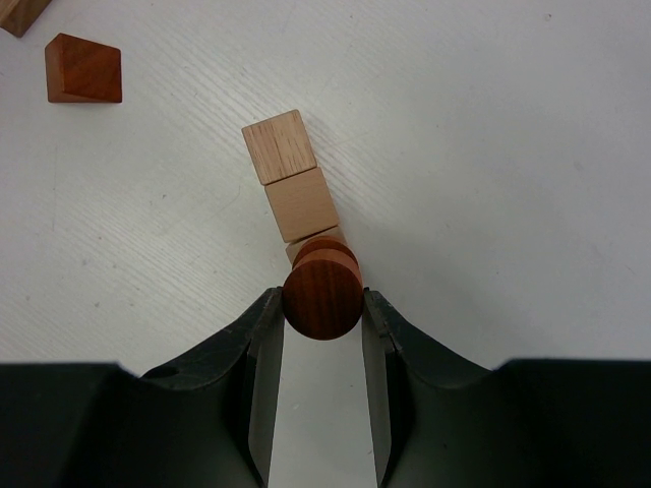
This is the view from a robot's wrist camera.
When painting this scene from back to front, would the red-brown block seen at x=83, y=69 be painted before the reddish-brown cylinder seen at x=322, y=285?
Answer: yes
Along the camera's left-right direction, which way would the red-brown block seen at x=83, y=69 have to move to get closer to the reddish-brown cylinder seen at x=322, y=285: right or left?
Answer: right
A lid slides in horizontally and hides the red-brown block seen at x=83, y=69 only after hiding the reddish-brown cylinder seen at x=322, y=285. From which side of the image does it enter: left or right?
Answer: right
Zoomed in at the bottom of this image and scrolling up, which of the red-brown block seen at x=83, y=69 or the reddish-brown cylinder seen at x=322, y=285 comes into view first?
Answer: the reddish-brown cylinder
